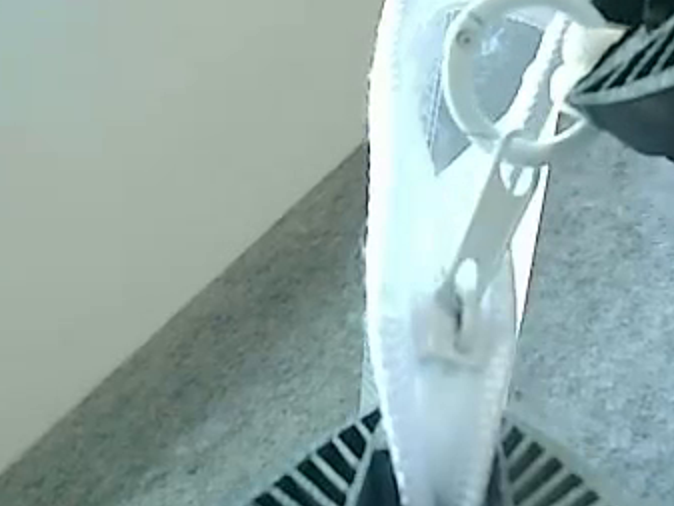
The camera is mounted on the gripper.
[request] For pixel [193, 413] and pixel [201, 251], whose distance to the camera is larger?
[reply] pixel [201, 251]
[request] For pixel [539, 343] and pixel [169, 489], whose distance to the camera is larger?
[reply] pixel [169, 489]
[request] For pixel [565, 351] and pixel [235, 93], whose distance to the camera is larger?
[reply] pixel [235, 93]
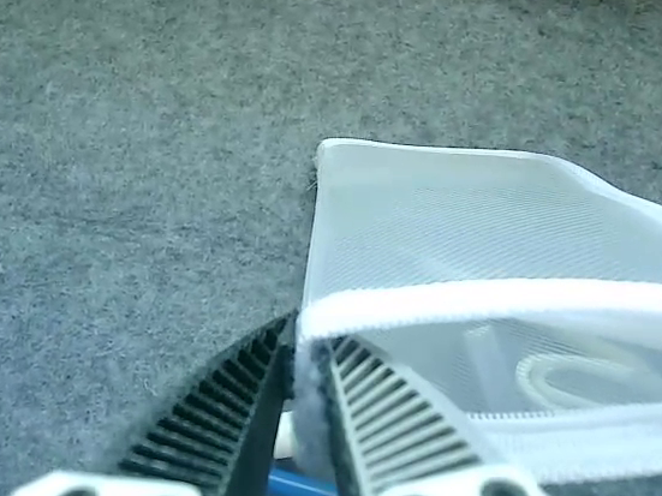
[request] For pixel [135, 290] and pixel [15, 57], whose distance to the camera is larger?
[reply] pixel [15, 57]
[request] For pixel [299, 381] and pixel [112, 398], whose distance to the camera is larger?
[reply] pixel [112, 398]
